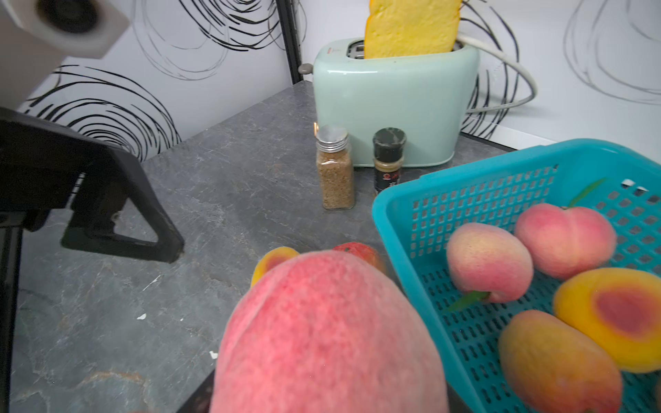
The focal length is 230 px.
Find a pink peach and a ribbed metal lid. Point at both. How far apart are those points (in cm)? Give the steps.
Pink peach: at (490, 261), depth ≈ 20.7 cm
Ribbed metal lid: at (331, 135), depth ≈ 29.3 cm
Gap in the image plane ≈ 19.0 cm
Depth gap = 29.3 - 20.7 = 8.6 cm
Straight-line distance = √(gap in the image plane² + depth gap²) = √(19.0² + 8.6²) = 20.9 cm
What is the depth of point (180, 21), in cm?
52.1
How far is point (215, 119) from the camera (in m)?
0.660
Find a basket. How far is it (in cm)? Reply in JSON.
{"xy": [485, 191], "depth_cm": 24.9}
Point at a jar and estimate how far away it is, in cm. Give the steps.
Pixel: (334, 162)
Edges: (329, 125), (340, 209)
Apparent size = √((340 - 329)² + (209 - 125)²) = 85 px
True size ≈ 11.7 cm
Distance = focal length · true size / apparent size = 230 · 11.7 / 85 = 31.7 cm
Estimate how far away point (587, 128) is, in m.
0.360
